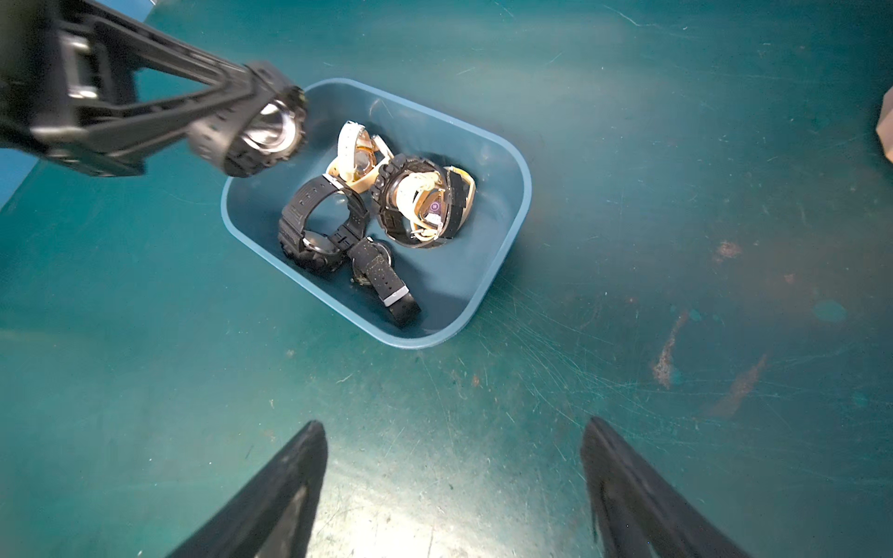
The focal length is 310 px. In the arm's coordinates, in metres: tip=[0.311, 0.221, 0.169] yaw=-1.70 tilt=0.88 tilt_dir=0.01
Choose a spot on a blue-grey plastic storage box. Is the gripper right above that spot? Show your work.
Blue-grey plastic storage box: at (448, 274)
Where the gripper would land: (485, 428)
Error right in the picture ≈ -0.029 m
Error up in the picture ≈ 0.116 m
Picture right, in the arm's axes = (cos(yaw), sin(yaw)) = (cos(-1.70), sin(-1.70)) = (-0.129, -0.992)
Picture up, in the arm's axes = (-sin(yaw), cos(yaw)) = (0.992, -0.129)
Move = error right × picture right + error up × picture up = -0.029 × (-0.129, -0.992) + 0.116 × (0.992, -0.129) = (0.119, 0.014) m
New position = tip + move = (0.311, 0.221) + (0.119, 0.014) = (0.430, 0.235) m
Length of the move = √(0.119² + 0.014²) = 0.120 m
Lined up (within 0.02 m)? 0.120 ≥ 0.02, so no
